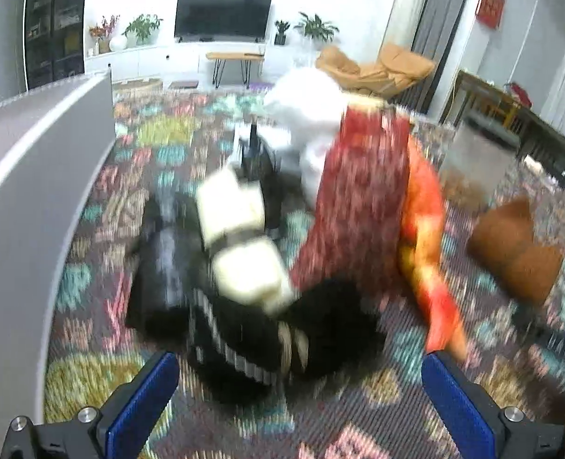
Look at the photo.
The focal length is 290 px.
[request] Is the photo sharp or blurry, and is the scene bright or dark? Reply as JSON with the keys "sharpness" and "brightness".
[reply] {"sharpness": "blurry", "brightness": "bright"}
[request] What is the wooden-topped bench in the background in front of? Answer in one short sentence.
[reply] The bench is in front of a long, low white cabinet.
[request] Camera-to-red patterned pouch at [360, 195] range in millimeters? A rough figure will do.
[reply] 170 millimeters.
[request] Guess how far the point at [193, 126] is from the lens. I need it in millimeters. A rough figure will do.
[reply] 374 millimeters.
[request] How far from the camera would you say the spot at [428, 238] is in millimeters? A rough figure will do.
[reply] 181 millimeters.
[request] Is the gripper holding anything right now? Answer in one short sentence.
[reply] No, the gripper's fingers are open and nothing is held between them.
